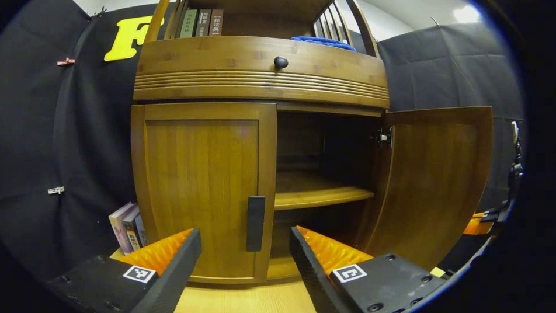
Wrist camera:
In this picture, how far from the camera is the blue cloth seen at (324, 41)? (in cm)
42.1 centimetres.

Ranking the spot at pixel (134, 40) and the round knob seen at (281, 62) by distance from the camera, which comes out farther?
The spot at pixel (134, 40).

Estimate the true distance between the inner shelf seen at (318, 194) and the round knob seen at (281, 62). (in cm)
33.6 centimetres.

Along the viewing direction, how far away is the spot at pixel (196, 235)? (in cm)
13.1 centimetres.

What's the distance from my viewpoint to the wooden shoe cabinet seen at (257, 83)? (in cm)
31.1 centimetres.

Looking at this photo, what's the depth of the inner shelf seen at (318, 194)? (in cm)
43.6 centimetres.

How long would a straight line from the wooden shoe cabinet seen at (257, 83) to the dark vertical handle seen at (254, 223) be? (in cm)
29.2 centimetres.

